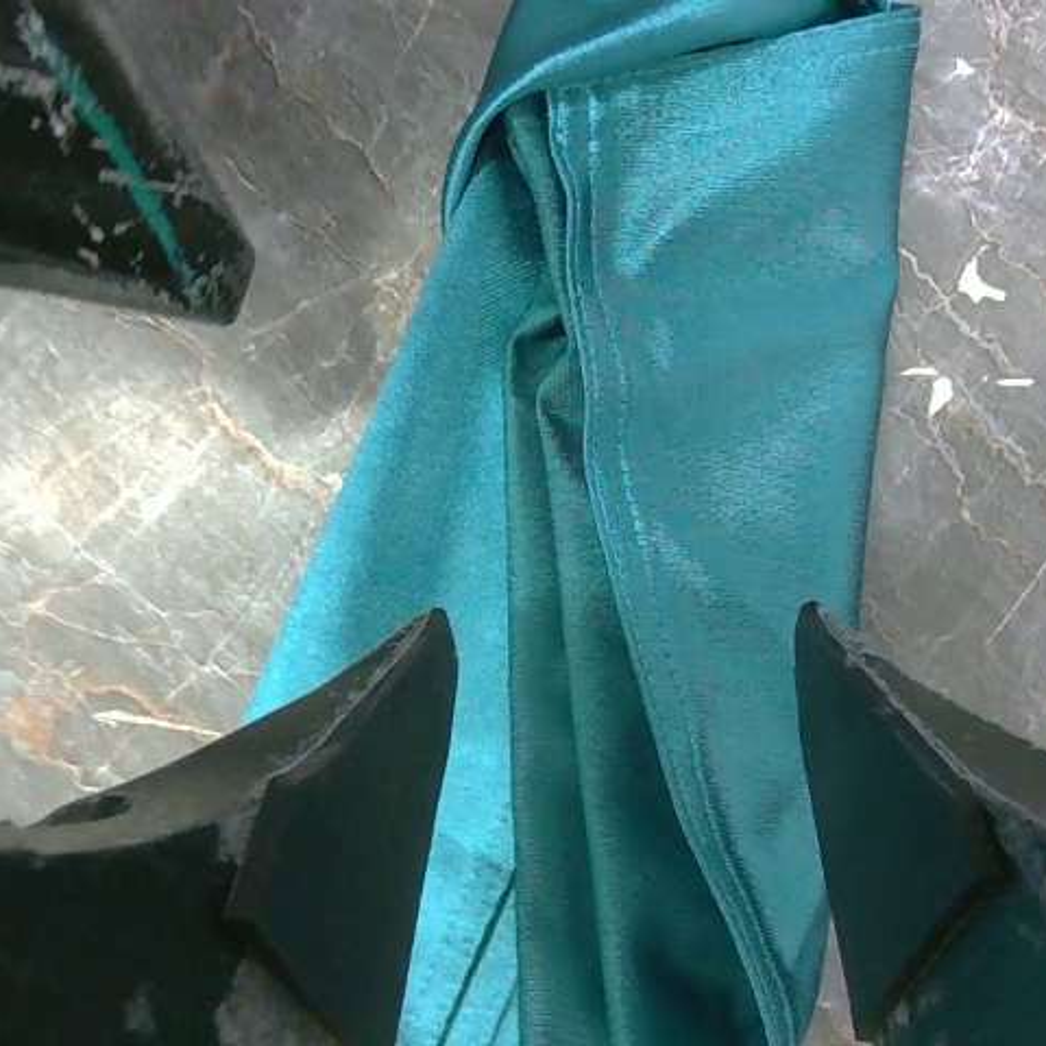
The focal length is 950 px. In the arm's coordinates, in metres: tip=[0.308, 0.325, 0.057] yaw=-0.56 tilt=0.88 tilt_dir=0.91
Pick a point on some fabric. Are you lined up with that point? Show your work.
Fabric: at (609, 480)
Where the gripper would land if it went straight down: (604, 612)
Error right in the image ≈ 0.001 m
Error up in the image ≈ 0.025 m
Image right, in the arm's axes = (cos(yaw), sin(yaw)) = (cos(-0.56), sin(-0.56)) = (0.847, -0.531)
Image up, in the arm's axes = (-sin(yaw), cos(yaw)) = (0.531, 0.847)
Move = error right × image right + error up × image up = 0.001 × (0.847, -0.531) + 0.025 × (0.531, 0.847) = (0.014, 0.021) m
New position = tip + move = (0.308, 0.325) + (0.014, 0.021) = (0.322, 0.346) m
Distance to move = √(0.014² + 0.021²) = 0.025 m
Lined up (within 0.02 m)? 0.025 ≥ 0.02, so no
